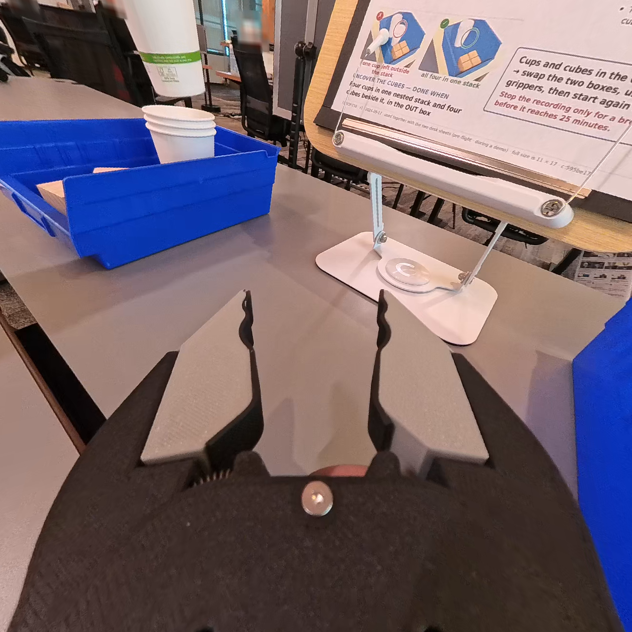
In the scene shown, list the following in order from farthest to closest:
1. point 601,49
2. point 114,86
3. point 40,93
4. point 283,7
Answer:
point 114,86 > point 40,93 > point 283,7 > point 601,49

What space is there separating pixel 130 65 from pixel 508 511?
15.784 ft

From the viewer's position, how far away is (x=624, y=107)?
0.172m

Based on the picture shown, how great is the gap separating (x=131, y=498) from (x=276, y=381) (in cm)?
17.6

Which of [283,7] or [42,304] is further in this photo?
[283,7]

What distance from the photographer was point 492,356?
285mm

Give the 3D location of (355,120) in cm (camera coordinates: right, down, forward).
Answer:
(4.0, -19.6, 26.6)

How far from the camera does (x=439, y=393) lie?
0.249ft

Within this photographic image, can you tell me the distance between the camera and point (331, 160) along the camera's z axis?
1.952 metres

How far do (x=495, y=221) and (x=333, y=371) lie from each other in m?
1.861

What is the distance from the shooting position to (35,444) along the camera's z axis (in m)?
0.170

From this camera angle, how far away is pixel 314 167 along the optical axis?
2.789 m

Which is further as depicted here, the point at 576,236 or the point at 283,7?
the point at 283,7

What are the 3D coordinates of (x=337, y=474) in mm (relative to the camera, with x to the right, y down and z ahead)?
(15, 107, 179)

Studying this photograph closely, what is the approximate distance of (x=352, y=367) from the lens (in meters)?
0.249

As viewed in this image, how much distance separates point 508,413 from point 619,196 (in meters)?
0.213

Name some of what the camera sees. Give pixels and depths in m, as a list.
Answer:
- blue bin (171, 205): 0.315 m

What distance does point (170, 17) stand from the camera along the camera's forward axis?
11.03 inches
